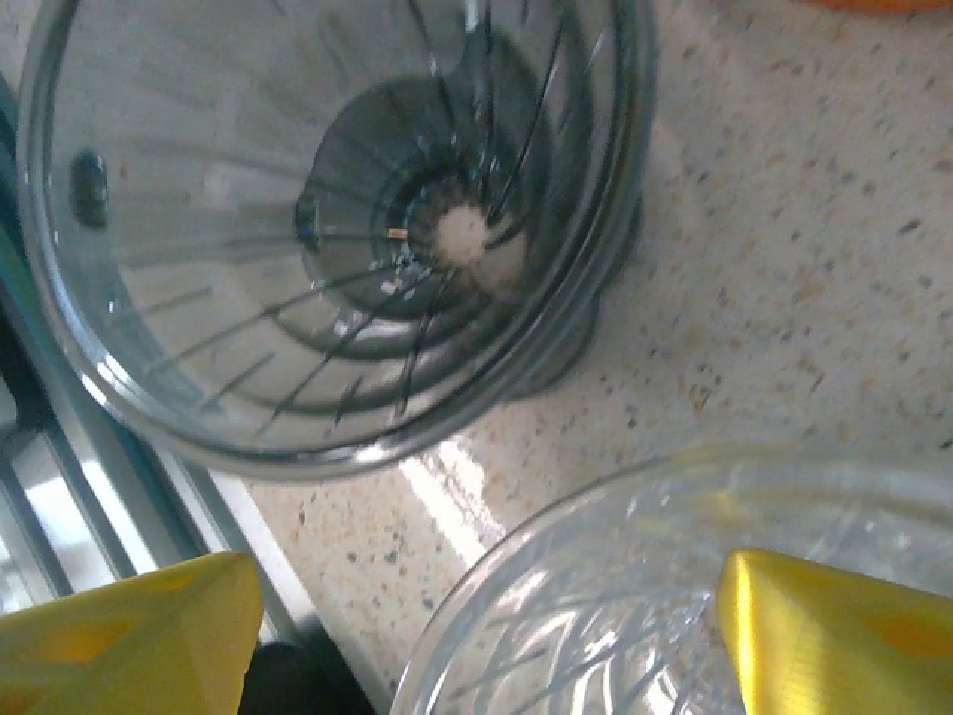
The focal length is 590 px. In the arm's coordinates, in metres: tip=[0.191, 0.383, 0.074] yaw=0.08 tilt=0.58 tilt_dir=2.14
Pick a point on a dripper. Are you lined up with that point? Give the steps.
Dripper: at (343, 224)
Spot straight below the gripper: (556, 506)
Gap right in the image ≈ -0.062 m
Gap up in the image ≈ 0.079 m
Image right, in the arm's axes = (cos(yaw), sin(yaw)) = (cos(0.08), sin(0.08)) = (0.997, 0.080)
Image up, in the arm's axes = (-sin(yaw), cos(yaw)) = (-0.080, 0.997)
Move = gap right · image right + gap up · image up = -0.062 · (0.997, 0.080) + 0.079 · (-0.080, 0.997) = (-0.068, 0.074) m
New position = tip + move = (0.191, 0.383) + (-0.068, 0.074) = (0.123, 0.457) m
Length of the move = √((-0.068)² + 0.074²) = 0.100 m
Lined up (within 0.02 m)? 0.100 ≥ 0.02, so no
